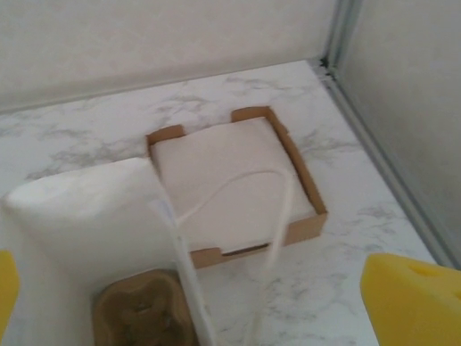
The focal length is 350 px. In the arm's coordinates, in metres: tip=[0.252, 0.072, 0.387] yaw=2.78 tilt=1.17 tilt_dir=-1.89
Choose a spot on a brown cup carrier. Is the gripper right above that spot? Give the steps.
Brown cup carrier: pixel (138, 310)
Going straight down, the gripper lands: below the image
Gap right in the image ≈ -0.097 m
Gap up in the image ≈ 0.090 m
Image right, in the arm's axes = (cos(yaw), sin(yaw)) = (cos(2.78), sin(2.78)) = (-0.935, 0.354)
Image up, in the arm's axes = (-sin(yaw), cos(yaw)) = (-0.354, -0.935)
Move = gap right × image right + gap up × image up = -0.097 × (-0.935, 0.354) + 0.090 × (-0.354, -0.935) = (0.059, -0.118) m
Goal = tip + move = (0.252, 0.072) + (0.059, -0.118) = (0.311, -0.046) m
Distance to move = √(0.059² + (-0.118)²) = 0.132 m
Lined up (within 0.02 m)? 0.132 ≥ 0.02, so no
